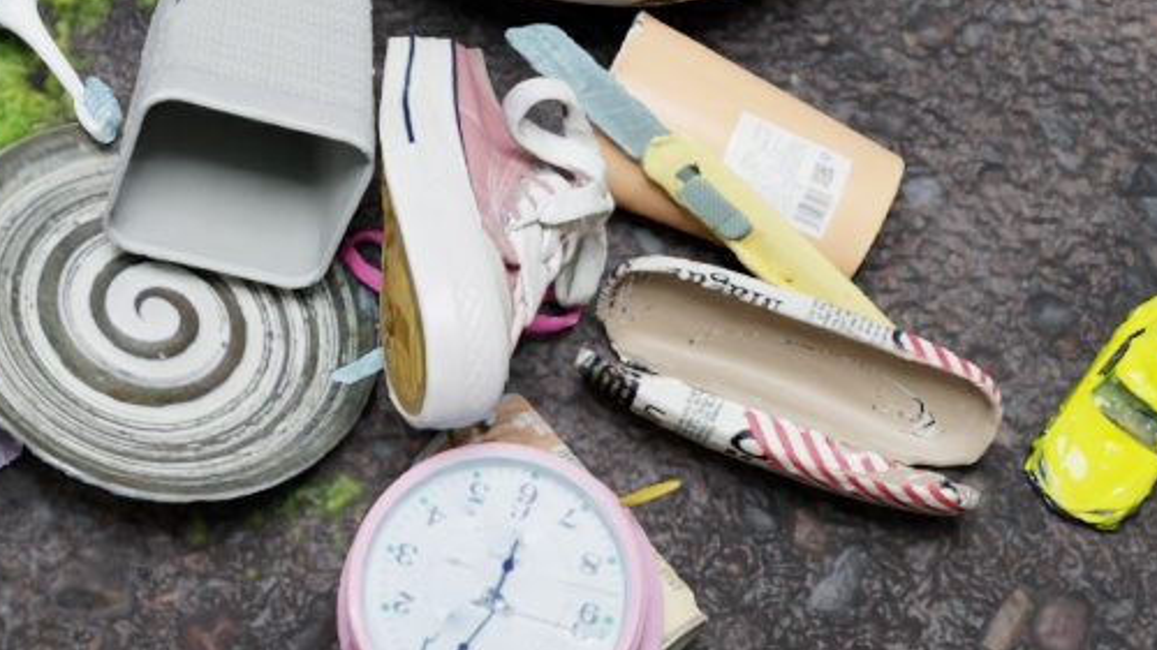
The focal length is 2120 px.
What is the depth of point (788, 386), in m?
0.792
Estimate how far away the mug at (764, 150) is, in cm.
85.8
